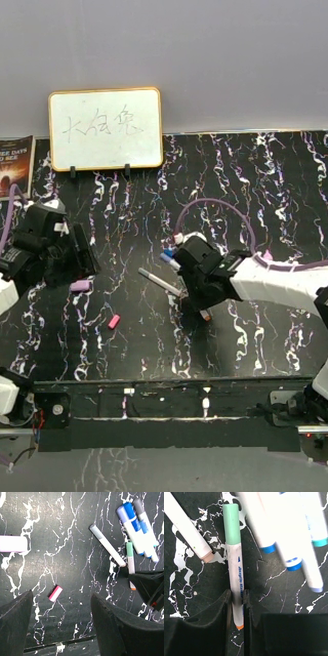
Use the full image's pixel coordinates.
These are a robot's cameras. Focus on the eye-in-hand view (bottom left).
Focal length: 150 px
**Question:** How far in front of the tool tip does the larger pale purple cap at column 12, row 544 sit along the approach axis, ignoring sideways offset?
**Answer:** ~92mm

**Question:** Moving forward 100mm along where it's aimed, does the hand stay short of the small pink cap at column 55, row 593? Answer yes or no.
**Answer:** no

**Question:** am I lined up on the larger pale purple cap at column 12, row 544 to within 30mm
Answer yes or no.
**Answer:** no

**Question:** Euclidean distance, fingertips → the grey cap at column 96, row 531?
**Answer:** ~170mm

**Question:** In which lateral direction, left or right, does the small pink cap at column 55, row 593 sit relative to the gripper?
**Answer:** left

